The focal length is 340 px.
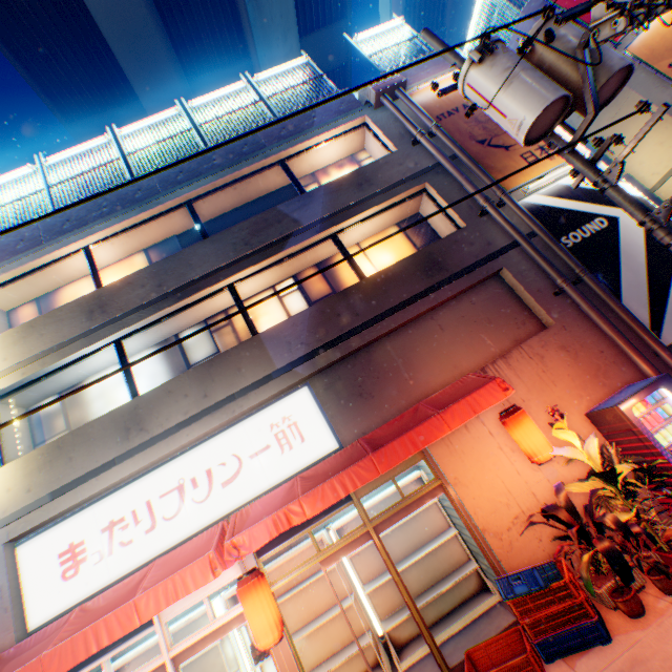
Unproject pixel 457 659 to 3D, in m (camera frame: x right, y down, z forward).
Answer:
(2.01, 5.37, 5.57)

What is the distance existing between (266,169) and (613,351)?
30.9 ft

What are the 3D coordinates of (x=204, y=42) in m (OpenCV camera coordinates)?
(-7.09, -15.79, 18.08)

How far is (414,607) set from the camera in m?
5.48

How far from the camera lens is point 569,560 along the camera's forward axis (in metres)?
5.20

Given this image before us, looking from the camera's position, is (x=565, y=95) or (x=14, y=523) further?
(x=14, y=523)

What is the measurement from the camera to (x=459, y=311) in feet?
24.9

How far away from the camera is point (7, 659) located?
5.11 meters

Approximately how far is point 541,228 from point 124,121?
73.6 feet

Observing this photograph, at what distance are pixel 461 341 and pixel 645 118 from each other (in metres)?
9.05

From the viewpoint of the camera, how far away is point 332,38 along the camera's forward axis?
69.1 ft

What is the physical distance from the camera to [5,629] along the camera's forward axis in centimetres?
554

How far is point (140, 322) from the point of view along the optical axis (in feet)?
24.9

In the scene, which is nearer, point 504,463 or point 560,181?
point 504,463

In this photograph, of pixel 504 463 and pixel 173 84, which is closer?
pixel 504 463

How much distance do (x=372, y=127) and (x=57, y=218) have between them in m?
8.93

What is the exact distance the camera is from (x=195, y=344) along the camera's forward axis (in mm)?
8422

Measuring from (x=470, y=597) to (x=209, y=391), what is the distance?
6.80m

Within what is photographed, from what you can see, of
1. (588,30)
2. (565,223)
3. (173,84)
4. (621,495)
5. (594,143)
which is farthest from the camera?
(173,84)

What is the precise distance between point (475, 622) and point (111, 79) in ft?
85.8

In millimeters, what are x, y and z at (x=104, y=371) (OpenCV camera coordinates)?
(-5706, 867, 8281)

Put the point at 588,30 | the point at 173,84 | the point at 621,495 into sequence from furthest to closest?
the point at 173,84 > the point at 621,495 > the point at 588,30

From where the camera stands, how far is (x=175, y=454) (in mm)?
6723
